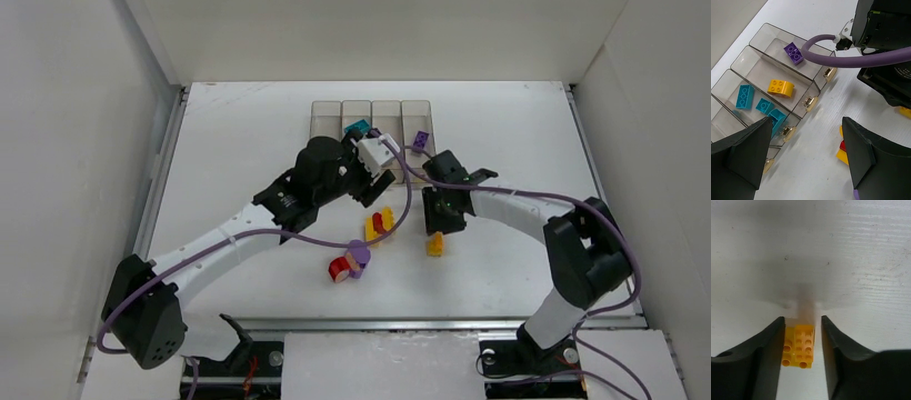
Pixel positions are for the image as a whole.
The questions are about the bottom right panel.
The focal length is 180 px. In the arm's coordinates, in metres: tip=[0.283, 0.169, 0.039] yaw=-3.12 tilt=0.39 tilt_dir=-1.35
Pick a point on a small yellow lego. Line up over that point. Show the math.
Small yellow lego: at (798, 345)
Where the gripper would land: (804, 309)
Error right in the image ≈ -0.005 m
Error up in the image ≈ -0.025 m
Image right, in the arm's axes = (cos(yaw), sin(yaw)) = (cos(-3.12), sin(-3.12)) = (-1.000, -0.022)
Image up, in the arm's axes = (-sin(yaw), cos(yaw)) = (0.022, -1.000)
Move = error right · image right + error up · image up = -0.005 · (-1.000, -0.022) + (-0.025) · (0.022, -1.000) = (0.004, 0.025) m
Target = tip + move = (0.283, 0.169) + (0.004, 0.025) = (0.287, 0.194) m
Distance to move = √(0.004² + 0.025²) = 0.025 m
Lined up to begin with (within 0.02 m)? 0.025 ≥ 0.02, so no
